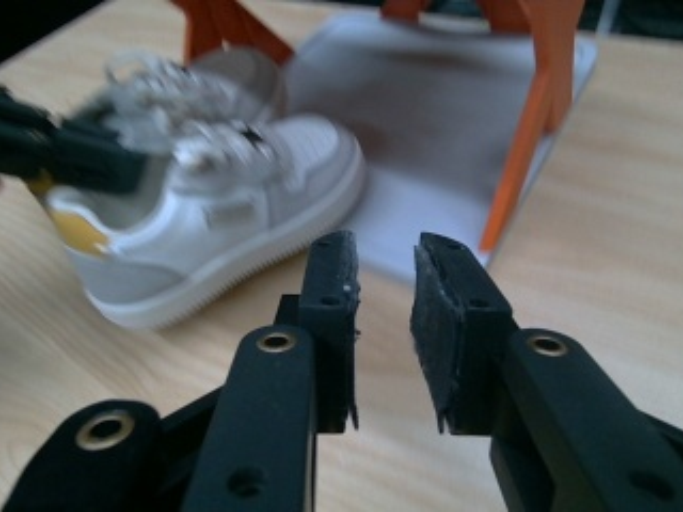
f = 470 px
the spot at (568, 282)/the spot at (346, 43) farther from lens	the spot at (346, 43)
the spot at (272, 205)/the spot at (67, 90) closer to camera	the spot at (272, 205)
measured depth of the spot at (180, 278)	9 inches
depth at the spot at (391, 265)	10 inches
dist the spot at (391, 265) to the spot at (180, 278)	4 inches
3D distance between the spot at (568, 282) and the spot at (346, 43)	11 inches
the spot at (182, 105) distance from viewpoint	9 inches
